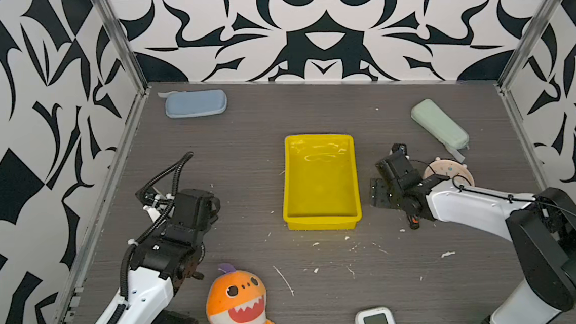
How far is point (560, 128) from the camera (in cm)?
101.2
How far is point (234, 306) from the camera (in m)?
0.729
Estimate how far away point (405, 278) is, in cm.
85.1
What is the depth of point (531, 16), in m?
1.099
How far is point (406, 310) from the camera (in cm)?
81.2
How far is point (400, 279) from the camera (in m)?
0.853
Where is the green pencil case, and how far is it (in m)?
(449, 133), 1.085 m
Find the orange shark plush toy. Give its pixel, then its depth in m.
(236, 303), 0.735 m
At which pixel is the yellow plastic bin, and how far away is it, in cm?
(321, 190), 100.4 cm
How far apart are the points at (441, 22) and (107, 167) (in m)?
1.051
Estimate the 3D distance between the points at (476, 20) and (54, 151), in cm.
114.8
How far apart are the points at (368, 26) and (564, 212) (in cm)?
76.3
